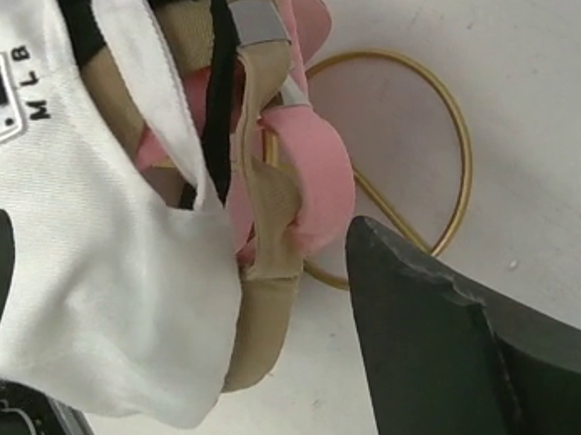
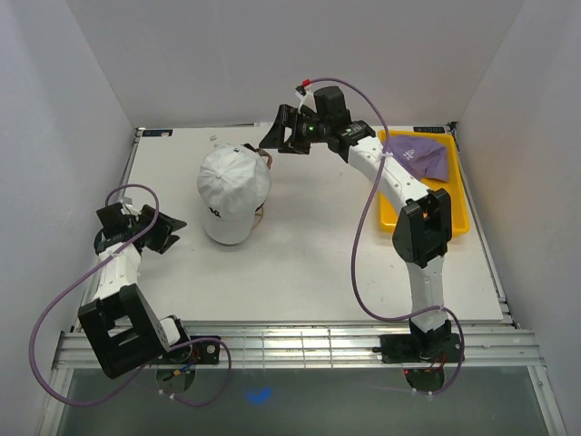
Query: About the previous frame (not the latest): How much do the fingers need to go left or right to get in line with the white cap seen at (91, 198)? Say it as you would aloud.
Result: left by three centimetres
